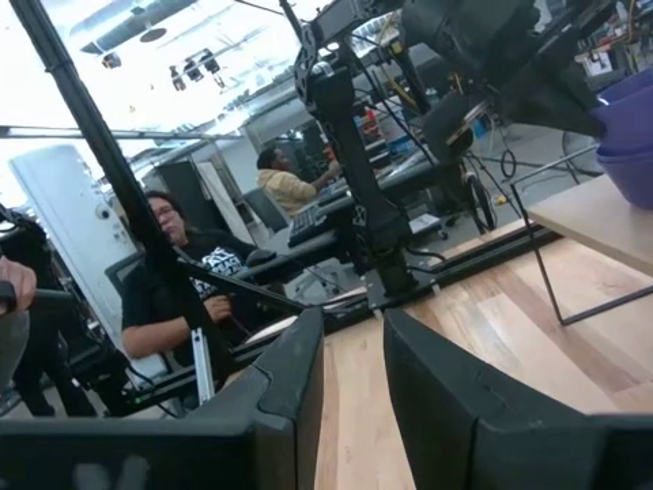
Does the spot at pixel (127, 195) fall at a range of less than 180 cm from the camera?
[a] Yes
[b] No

a

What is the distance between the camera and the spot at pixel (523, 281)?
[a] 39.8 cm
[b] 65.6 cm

b

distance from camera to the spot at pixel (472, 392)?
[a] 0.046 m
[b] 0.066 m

b

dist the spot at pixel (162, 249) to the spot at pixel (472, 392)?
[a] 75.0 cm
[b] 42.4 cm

a

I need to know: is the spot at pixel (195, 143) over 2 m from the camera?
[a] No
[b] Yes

b

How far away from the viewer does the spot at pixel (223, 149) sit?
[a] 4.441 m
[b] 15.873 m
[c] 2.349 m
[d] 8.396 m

a

